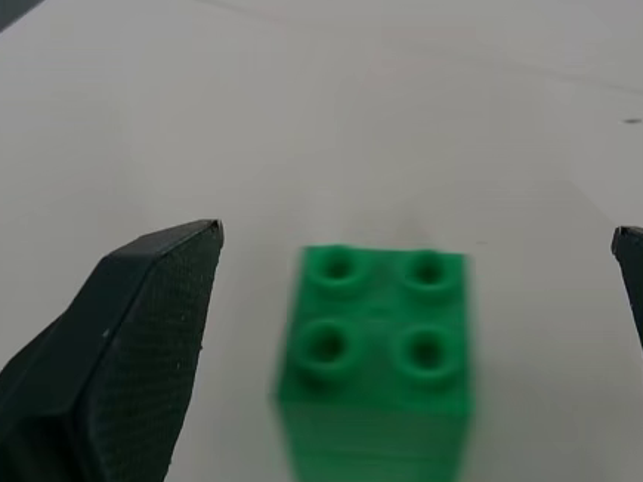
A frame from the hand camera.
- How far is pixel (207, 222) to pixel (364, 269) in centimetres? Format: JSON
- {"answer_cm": 2.9}
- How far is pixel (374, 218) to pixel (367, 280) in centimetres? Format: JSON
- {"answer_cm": 5.4}
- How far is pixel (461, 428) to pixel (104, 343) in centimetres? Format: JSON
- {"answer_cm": 5.6}
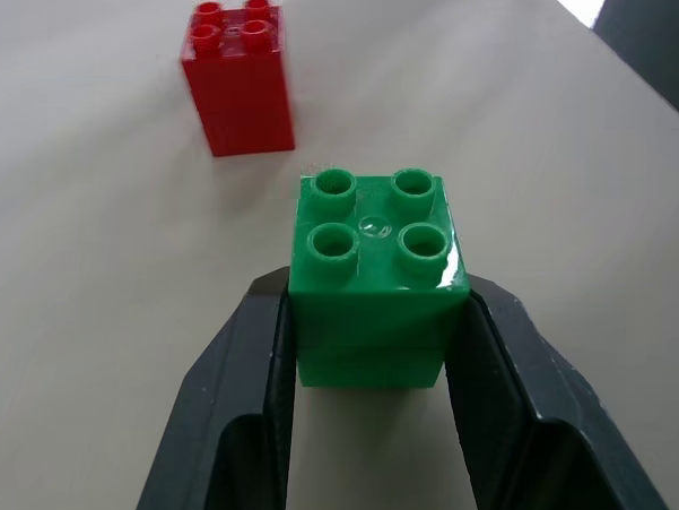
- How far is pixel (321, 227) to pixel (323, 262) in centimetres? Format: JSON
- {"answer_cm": 0.8}
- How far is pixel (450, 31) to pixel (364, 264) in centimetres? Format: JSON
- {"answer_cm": 17.9}
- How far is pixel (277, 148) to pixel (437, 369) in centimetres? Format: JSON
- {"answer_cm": 10.9}
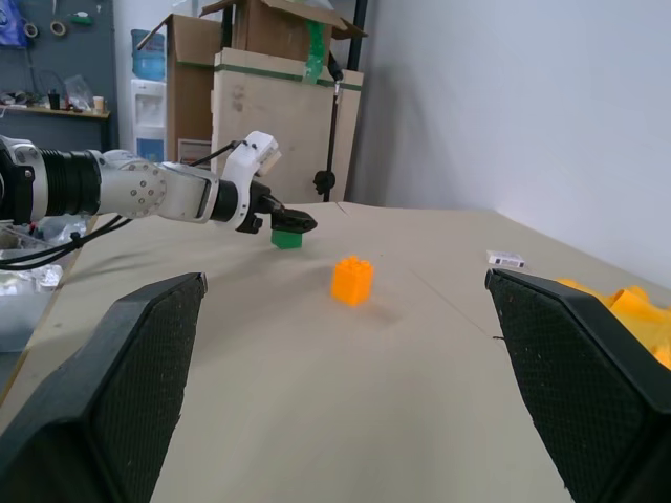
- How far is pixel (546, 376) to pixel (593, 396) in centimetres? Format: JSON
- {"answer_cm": 1.2}
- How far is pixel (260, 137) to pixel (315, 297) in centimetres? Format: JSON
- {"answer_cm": 19.8}
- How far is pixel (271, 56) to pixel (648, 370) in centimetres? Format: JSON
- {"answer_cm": 122.9}
